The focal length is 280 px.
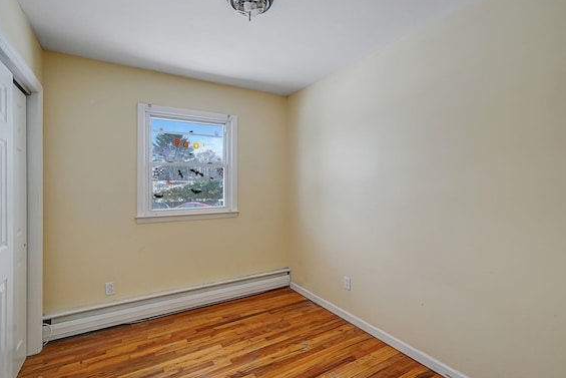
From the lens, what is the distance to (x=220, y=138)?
3282mm

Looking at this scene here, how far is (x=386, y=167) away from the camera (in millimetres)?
2360

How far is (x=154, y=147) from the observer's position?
9.47ft

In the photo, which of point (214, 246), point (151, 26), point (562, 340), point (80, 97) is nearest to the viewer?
point (562, 340)

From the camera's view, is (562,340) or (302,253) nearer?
(562,340)

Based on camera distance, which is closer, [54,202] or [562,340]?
[562,340]

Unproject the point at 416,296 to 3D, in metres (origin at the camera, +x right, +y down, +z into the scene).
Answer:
(1.01, 0.81, 2.13)

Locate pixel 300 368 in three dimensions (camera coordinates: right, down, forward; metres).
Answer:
(0.12, 1.28, 2.01)

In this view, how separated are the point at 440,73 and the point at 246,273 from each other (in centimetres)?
273

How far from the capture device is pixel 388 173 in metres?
2.34

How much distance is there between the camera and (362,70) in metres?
2.59

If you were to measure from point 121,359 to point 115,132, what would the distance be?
1910mm

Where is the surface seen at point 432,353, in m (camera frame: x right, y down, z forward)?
(1.07, 1.18, 2.03)

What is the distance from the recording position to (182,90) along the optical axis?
296cm

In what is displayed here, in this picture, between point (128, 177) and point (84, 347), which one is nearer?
point (84, 347)

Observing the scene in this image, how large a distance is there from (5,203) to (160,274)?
60.3 inches

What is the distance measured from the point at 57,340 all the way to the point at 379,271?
109 inches

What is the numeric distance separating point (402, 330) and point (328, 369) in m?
0.69

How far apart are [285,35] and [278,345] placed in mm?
2461

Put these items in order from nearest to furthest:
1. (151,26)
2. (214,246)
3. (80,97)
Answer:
(151,26) → (80,97) → (214,246)

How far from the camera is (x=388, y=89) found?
2346 mm

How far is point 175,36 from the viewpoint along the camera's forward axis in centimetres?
219

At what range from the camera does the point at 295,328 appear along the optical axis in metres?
2.58
